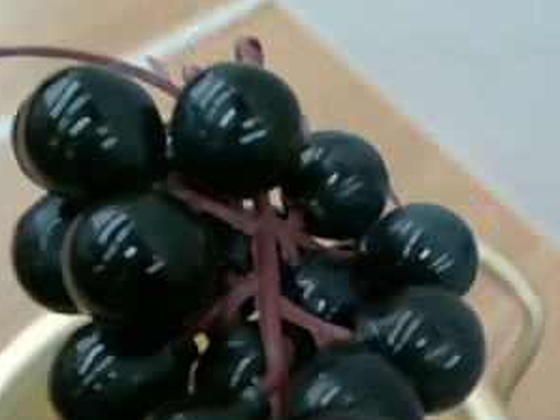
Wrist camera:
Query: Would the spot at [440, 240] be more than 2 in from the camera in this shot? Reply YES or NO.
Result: YES
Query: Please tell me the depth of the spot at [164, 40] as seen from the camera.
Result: 13.5 in
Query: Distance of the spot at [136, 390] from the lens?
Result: 4.0 in
